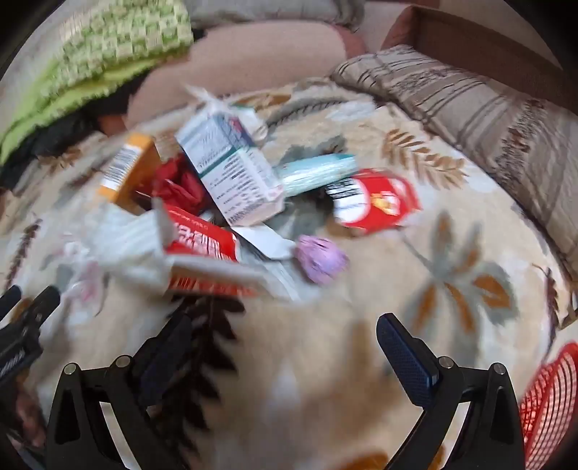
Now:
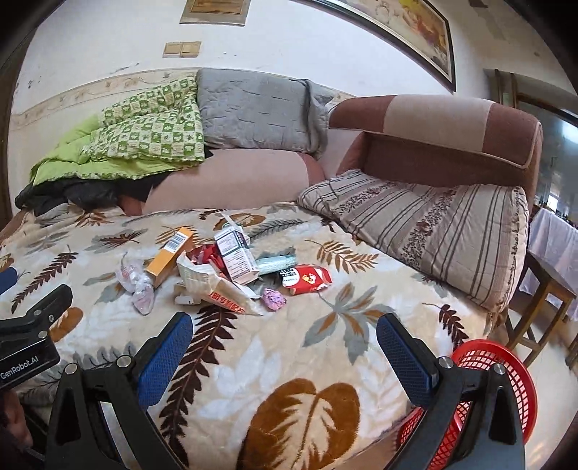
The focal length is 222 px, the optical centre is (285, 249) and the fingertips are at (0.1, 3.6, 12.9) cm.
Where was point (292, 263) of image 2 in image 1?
[351, 168]
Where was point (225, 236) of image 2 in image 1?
[199, 130]
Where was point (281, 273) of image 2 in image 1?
[330, 191]
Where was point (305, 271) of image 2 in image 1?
[374, 185]
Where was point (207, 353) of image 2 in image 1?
[189, 407]
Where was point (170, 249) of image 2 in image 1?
[109, 183]
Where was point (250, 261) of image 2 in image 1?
[263, 178]
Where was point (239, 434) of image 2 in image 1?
out of view
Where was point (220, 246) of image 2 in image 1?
[192, 155]
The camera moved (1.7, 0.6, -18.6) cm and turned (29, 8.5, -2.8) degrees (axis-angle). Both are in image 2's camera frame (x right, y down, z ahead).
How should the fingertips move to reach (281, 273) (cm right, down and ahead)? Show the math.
In image 1: (330, 191)
Lens distortion: small
Corrected for the turn = (330, 191) rotated by (-29, -8.5, 2.8) degrees = (296, 307)
Parallax in y = 307 − 273 = 34 px
Pixels from centre = 307 − 249 = 58 px
Depth = (focal length × move down − pixels from centre × move ahead) ÷ parallax = (222 × 0.6 − 58 × (-18.6)) ÷ 34 = (133.2 − (-1078.8)) ÷ 34 = 1212 ÷ 34 = 35.6 cm
Right of the camera = (x − centre x) × depth ÷ focal length = (281 − 285) × 35.6 ÷ 222 = -0.6 cm
Down from the camera = (y − centre y) × depth ÷ focal length = (273 − 249) × 35.6 ÷ 222 = 3.8 cm
From the fingertips = (right, down, depth) − fingertips = (-0.6, 3.8, 35.6) − (0.1, 3.6, 12.9) = (-0.7, 0.2, 22.7) cm
If I closed now, would that point be between the fingertips? no
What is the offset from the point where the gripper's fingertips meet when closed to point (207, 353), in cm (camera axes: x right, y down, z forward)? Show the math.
In image 1: (189, 407)
Lens distortion: too large to triangulate
Depth ≈ 21.7 cm
Right of the camera ≈ -8.7 cm
Down from the camera ≈ 11.5 cm
From the fingertips = (right, down, depth) − fingertips = (-8.7, 11.5, 21.7) − (0.1, 3.6, 12.9) = (-8.8, 7.9, 8.8) cm
If I closed now, would that point be between the fingertips? no
